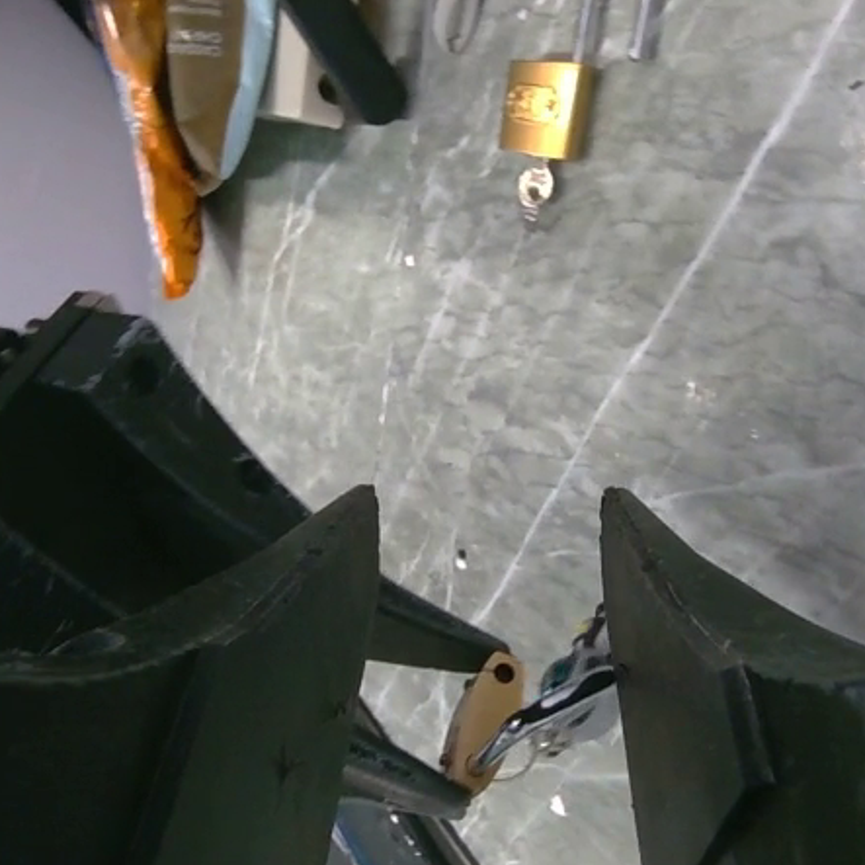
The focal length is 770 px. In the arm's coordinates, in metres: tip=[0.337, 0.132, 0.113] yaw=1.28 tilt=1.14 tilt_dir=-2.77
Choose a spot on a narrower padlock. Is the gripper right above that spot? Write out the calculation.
Narrower padlock: at (547, 90)
Going straight down, the gripper lands at: (796, 461)
Error right in the picture ≈ -0.087 m
Error up in the picture ≈ 0.118 m
Picture right, in the arm's axes = (cos(yaw), sin(yaw)) = (cos(1.28), sin(1.28)) = (0.287, 0.958)
Picture up, in the arm's axes = (-sin(yaw), cos(yaw)) = (-0.958, 0.287)
Move = error right × picture right + error up × picture up = -0.087 × (0.287, 0.958) + 0.118 × (-0.958, 0.287) = (-0.138, -0.049) m
Target = tip + move = (0.337, 0.132) + (-0.138, -0.049) = (0.199, 0.083) m
Distance to move = √((-0.138)² + (-0.049)²) = 0.146 m
Lined up (within 0.02 m)? 0.146 ≥ 0.02, so no
